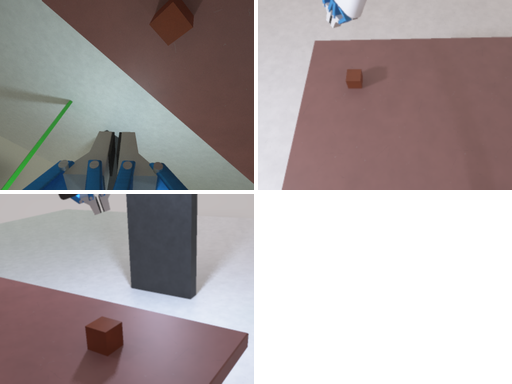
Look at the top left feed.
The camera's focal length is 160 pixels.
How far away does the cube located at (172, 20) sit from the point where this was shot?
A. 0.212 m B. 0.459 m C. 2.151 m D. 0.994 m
A

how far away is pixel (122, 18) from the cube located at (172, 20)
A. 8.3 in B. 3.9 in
B

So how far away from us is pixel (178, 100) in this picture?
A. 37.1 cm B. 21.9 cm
A

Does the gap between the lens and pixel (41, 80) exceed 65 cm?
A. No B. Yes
B

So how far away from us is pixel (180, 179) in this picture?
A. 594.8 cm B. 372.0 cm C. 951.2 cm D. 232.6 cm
D

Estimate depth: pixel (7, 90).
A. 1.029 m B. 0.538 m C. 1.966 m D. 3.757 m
C

